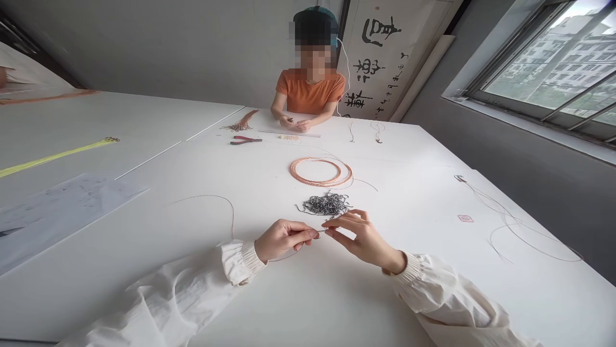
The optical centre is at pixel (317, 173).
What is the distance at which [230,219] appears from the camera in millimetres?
363

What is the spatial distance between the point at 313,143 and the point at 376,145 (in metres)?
0.31

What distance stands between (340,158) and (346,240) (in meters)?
0.41

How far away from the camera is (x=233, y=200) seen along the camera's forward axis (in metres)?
0.40

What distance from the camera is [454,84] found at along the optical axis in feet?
3.53

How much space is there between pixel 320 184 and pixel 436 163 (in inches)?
21.97

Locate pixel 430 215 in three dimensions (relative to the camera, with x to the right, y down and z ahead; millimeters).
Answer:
(318, 158, 428)

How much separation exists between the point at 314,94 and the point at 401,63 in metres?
1.05

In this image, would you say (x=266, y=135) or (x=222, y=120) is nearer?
(x=266, y=135)

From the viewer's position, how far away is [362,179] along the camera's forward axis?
0.52 metres

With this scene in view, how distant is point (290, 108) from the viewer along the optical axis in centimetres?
99.8

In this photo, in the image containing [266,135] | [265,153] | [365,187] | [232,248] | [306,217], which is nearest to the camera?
[232,248]

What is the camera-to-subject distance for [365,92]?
157.6 centimetres

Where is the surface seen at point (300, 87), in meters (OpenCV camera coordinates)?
(-0.095, -0.636, 0.850)

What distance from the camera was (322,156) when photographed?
1.984 ft

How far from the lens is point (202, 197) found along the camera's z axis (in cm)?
39.9

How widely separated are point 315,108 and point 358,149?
51.6cm

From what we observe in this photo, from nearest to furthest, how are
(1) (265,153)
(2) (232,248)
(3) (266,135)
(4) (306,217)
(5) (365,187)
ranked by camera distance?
(2) (232,248), (4) (306,217), (5) (365,187), (1) (265,153), (3) (266,135)

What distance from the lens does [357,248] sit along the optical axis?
251 millimetres

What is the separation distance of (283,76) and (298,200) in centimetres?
87.9

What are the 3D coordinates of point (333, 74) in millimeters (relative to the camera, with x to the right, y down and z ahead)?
(85, -689, 803)

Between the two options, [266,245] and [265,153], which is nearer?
[266,245]
